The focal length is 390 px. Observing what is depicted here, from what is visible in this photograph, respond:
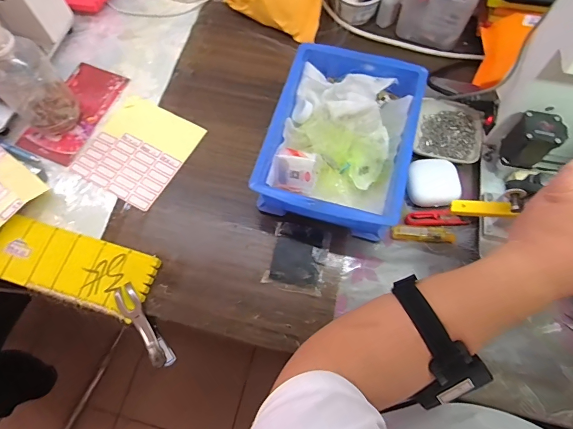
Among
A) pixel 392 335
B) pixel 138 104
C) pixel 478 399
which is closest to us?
pixel 392 335

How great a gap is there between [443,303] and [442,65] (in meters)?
0.436

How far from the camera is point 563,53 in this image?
1.228ft

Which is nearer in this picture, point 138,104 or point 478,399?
point 478,399

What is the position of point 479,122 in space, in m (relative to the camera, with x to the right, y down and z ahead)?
(0.269, -0.128, 0.544)

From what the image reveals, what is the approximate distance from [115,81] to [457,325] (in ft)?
1.909

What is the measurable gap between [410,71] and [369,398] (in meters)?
0.411

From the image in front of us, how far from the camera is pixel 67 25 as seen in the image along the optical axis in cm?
62.7

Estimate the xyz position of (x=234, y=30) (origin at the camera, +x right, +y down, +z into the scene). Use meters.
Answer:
(-0.087, -0.310, 0.657)

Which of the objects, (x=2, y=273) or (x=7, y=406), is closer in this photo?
(x=2, y=273)

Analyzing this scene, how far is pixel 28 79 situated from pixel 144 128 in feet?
0.489

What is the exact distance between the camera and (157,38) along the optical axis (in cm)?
64.6

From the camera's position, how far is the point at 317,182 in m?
0.516

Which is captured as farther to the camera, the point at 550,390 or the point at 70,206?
the point at 70,206

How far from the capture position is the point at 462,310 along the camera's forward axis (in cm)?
32.3

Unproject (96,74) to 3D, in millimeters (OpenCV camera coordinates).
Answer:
(-298, -221, 614)

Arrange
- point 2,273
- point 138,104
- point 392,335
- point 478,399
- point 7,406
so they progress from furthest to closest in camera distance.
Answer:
point 7,406
point 138,104
point 2,273
point 478,399
point 392,335

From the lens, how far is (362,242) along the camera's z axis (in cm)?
50.4

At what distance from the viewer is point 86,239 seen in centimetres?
49.7

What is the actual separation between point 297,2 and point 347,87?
18.4 cm

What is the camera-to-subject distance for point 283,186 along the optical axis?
19.84 inches

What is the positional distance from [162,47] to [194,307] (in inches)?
16.96

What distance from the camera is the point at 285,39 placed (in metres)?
0.641
